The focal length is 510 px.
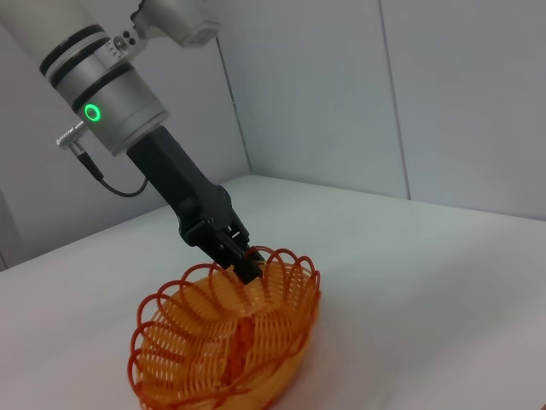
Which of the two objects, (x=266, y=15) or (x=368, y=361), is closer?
(x=368, y=361)

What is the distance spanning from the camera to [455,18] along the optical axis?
524 millimetres

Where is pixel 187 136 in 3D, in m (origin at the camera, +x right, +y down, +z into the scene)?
(-0.173, -0.132, 0.974)

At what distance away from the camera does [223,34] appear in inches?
36.39

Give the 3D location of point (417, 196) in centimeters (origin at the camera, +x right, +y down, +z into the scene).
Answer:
(17.7, -1.3, 66.2)

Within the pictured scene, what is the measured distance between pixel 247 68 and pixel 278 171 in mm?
187

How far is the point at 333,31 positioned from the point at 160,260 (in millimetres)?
384

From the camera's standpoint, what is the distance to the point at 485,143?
54.9 cm

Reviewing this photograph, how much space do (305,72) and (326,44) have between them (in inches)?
2.72

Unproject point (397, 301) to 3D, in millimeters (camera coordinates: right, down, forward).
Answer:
(107, 86, 468)

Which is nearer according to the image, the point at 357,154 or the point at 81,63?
the point at 81,63

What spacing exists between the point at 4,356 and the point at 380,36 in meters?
0.552

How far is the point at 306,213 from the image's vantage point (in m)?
0.738

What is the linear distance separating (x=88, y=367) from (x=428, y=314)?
320 millimetres

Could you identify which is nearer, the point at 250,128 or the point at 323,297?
the point at 323,297

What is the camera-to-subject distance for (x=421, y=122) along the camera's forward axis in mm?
611

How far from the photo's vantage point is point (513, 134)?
0.518 metres

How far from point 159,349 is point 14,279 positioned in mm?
468

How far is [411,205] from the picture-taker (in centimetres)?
66.5

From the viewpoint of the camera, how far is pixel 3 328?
0.625m

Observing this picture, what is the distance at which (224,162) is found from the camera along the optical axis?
1023 millimetres
